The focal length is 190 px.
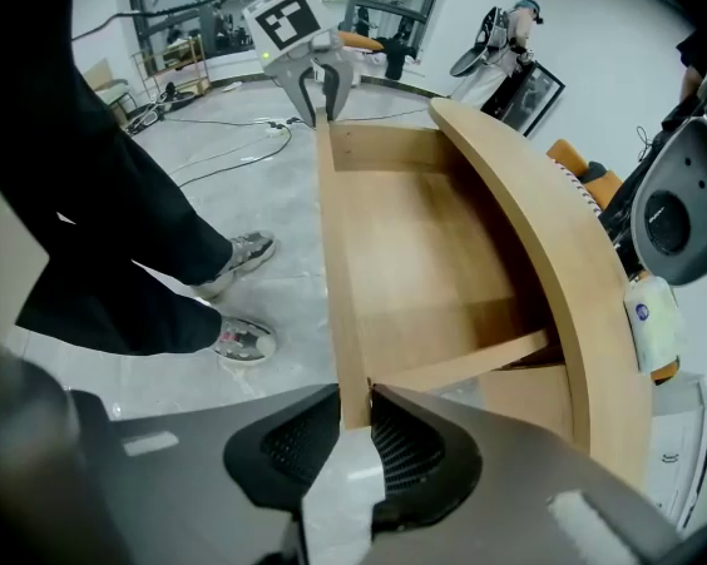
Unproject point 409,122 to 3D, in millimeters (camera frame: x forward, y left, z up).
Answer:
(1133, -401, 1187)

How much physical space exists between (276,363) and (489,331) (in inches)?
18.67

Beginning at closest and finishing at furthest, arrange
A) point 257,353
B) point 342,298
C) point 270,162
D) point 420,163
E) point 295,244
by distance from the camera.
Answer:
1. point 342,298
2. point 420,163
3. point 257,353
4. point 295,244
5. point 270,162

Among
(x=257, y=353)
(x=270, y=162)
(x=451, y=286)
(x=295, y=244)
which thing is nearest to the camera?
(x=451, y=286)

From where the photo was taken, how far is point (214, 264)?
0.433 metres

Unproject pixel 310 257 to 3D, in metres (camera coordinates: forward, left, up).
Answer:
(0.586, 0.136, 0.080)

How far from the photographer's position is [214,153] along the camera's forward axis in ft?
2.662

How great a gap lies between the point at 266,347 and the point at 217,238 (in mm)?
306

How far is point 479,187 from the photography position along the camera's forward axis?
273 mm

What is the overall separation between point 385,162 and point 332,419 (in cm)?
33.0

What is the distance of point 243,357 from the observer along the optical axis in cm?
40.1

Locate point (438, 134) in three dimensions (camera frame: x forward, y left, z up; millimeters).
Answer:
(242, -131, 235)

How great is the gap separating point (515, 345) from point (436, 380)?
78 mm

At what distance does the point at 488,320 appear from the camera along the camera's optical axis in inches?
7.09

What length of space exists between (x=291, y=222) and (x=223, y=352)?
0.463m

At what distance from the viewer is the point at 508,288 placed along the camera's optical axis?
0.196 m

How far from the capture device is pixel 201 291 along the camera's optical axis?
46.7 centimetres

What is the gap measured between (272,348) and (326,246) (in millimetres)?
404

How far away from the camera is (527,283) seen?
199 mm

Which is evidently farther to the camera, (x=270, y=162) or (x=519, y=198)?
(x=270, y=162)

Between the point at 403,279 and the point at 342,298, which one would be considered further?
the point at 403,279

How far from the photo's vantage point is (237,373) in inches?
16.77

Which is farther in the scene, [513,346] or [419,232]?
[419,232]
